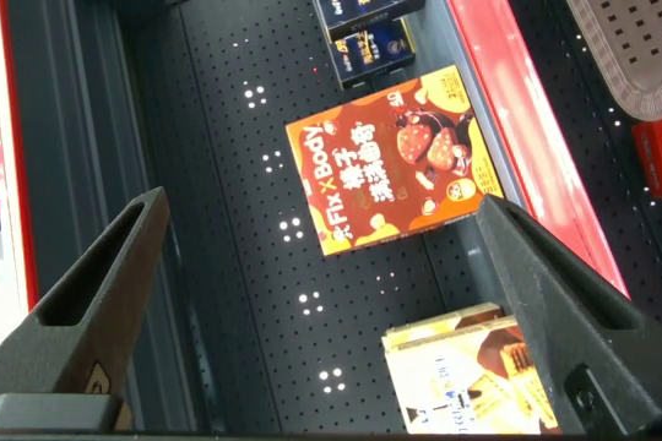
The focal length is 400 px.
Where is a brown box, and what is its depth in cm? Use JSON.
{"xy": [397, 159], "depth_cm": 37.2}
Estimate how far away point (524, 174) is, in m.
0.32
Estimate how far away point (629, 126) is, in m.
0.53
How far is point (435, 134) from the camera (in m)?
0.37
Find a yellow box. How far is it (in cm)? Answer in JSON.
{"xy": [470, 375], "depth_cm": 35.3}
